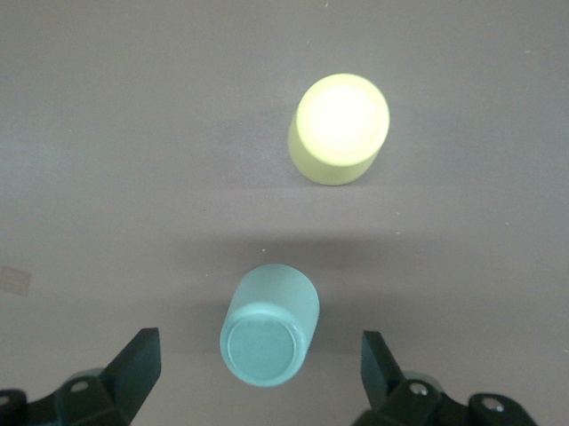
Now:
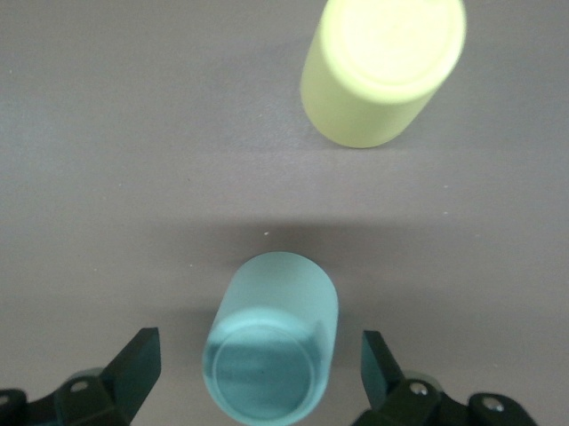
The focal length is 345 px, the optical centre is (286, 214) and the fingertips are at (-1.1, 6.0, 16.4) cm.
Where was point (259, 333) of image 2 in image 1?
[259, 321]
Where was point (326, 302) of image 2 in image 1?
[308, 300]
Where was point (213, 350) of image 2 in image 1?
[228, 332]
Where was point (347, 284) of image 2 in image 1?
[325, 287]
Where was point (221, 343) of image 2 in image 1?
[233, 328]
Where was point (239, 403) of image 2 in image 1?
[246, 368]
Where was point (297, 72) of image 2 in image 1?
[285, 130]
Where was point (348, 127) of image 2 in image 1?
[321, 175]
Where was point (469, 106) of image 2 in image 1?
[412, 154]
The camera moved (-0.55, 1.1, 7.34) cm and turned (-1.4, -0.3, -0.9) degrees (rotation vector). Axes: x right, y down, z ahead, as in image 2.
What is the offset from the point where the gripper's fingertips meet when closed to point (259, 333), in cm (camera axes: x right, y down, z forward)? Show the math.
Same point in image 1: (259, 321)
Lens distortion: small
Corrected for the turn = (259, 321) rotated by (1.4, 0.3, 0.9) degrees = (259, 311)
Disparity in y = 311 - 333 = -22 px
Pixels from centre = 311 - 214 = 97 px
Depth = (focal length × move down - pixels from centre × move ahead) / disparity = (345 × 1.1 - 97 × 7.34) / (-22) = (379.5 - 711.98) / (-22) = -332.48 / (-22) = 15.1 cm
Right of the camera = (x - centre x) × depth / focal length = (259 - 286) × 15.1 / 345 = -1.2 cm
Down from the camera = (y - centre y) × depth / focal length = (333 - 214) × 15.1 / 345 = 5.2 cm
From the fingertips = (right, down, depth) - fingertips = (-1.2, 5.2, 15.1) - (-1.1, 6.0, 16.4) = (-0.1, -0.8, -1.3) cm
Would closing now pinch that exact spot? yes
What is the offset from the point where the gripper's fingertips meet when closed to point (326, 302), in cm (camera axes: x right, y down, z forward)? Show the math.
Same point in image 1: (308, 300)
Lens distortion: small
Corrected for the turn = (308, 300) rotated by (1.4, 0.3, 0.9) degrees = (308, 291)
Disparity in x = 308 - 326 = -18 px
Pixels from centre = 308 - 286 = 22 px
Depth = (focal length × move right - pixels from centre × move ahead) / disparity = (345 × (-0.55) - 22 × 7.34) / (-18) = (-189.75 - 161.48) / (-18) = -351.23 / (-18) = 19.5 cm
Right of the camera = (x - centre x) × depth / focal length = (326 - 286) × 19.5 / 345 = 2.3 cm
Down from the camera = (y - centre y) × depth / focal length = (302 - 214) × 19.5 / 345 = 5.0 cm
From the fingertips = (right, down, depth) - fingertips = (2.3, 5.0, 19.5) - (-1.1, 6.0, 16.4) = (3.4, -1.0, 3.1) cm
Would closing now pinch that exact spot? no
